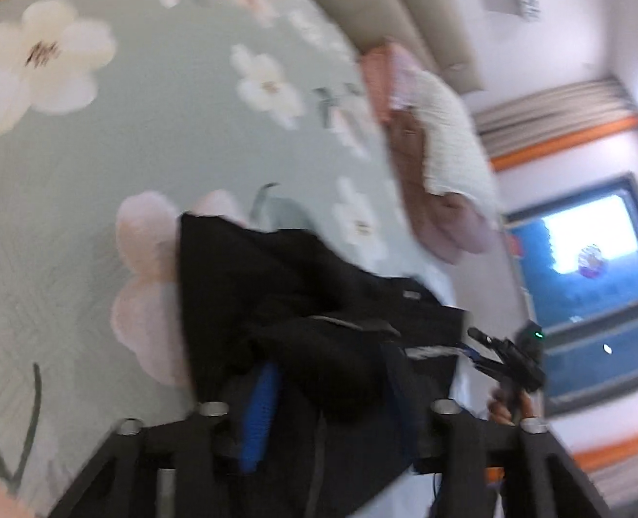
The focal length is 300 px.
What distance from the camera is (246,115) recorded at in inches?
14.83

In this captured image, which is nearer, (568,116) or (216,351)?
(216,351)

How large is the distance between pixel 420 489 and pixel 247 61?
0.933 m

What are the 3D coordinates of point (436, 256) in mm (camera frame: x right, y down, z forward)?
(514, -12, 1238)

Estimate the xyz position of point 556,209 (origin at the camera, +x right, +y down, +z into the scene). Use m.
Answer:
(1.681, -0.371, 1.613)

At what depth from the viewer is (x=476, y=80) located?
1481mm

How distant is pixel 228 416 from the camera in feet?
0.240

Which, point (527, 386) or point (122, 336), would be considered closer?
point (122, 336)

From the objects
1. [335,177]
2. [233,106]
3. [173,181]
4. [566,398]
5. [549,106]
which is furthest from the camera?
[549,106]

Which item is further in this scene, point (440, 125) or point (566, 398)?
point (566, 398)

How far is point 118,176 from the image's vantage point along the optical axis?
0.202 metres

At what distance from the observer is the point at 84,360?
0.477 feet

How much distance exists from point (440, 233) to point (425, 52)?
43.11 inches

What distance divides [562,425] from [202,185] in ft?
7.852

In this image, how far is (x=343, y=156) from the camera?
63.2 cm

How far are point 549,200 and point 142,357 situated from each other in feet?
7.735

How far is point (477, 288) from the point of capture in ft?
5.994

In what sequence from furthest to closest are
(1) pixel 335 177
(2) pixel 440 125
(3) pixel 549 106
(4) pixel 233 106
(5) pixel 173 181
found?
1. (3) pixel 549 106
2. (2) pixel 440 125
3. (1) pixel 335 177
4. (4) pixel 233 106
5. (5) pixel 173 181

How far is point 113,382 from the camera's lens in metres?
0.158

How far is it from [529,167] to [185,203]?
2330 mm

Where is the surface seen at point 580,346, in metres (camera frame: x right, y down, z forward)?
(1.770, 0.581, 1.382)

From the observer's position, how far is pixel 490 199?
1011 millimetres

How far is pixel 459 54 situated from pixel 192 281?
73.69 inches
